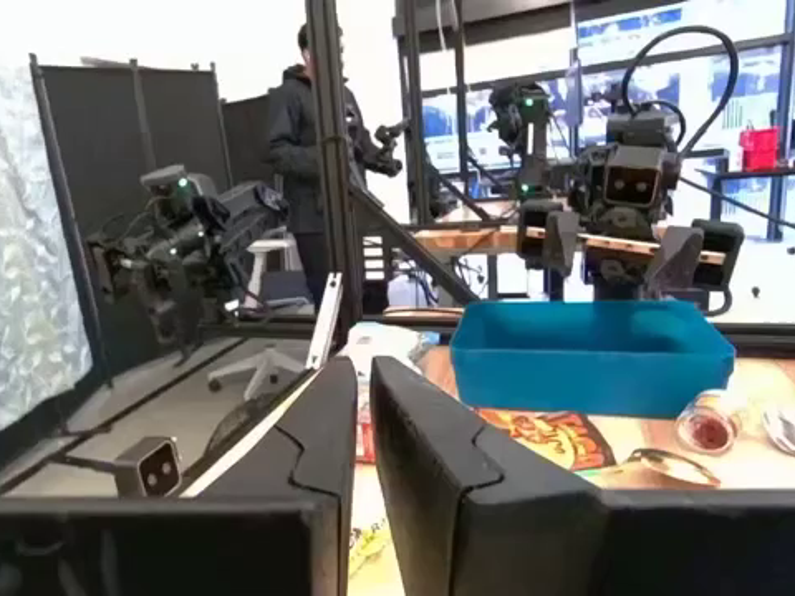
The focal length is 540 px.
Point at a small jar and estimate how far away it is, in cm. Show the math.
Pixel: (711, 416)
Edges: (695, 451), (726, 390)
Size in pixels = sqrt((726 - 695)**2 + (451 - 390)**2) = 68 px
Real size ~ 5.7 cm
Depth = focal length * real size / size in pixels = 540 * 5.7 / 68 = 45.3 cm
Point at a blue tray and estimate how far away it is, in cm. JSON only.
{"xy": [618, 358], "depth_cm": 48.1}
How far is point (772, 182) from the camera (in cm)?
352.6
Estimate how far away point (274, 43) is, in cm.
370.4
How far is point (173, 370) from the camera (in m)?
3.275
